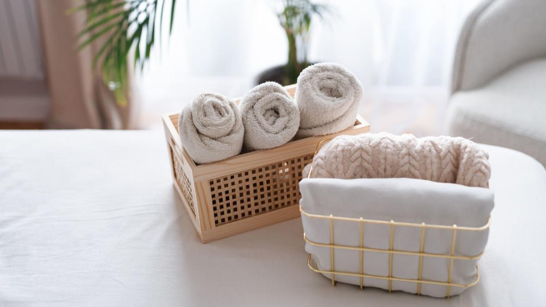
In this image, the depth of the dark plant pot at [273, 75] is roughly 194.8 cm.
In this image, the depth of the wooden crate at [243, 183] is roughly 116.5 cm.
In this image, the depth of the rolled white towel at [327, 99] is roughly 116.6 cm.
In this image, the depth of the cream knitted blanket at [403, 158] is roughly 106.7 cm.
In this image, the depth of the gold wire basket at [391, 250] is roughly 103.8 cm.
In this image, the depth of the spot at pixel [370, 52] is roughly 219.7 cm.
The wooden crate at [243, 183] and the gold wire basket at [391, 250] are 25.5 cm apart.
The vector from the spot at pixel [370, 52] to the rolled white towel at [327, 99] has a length of 106.9 cm.
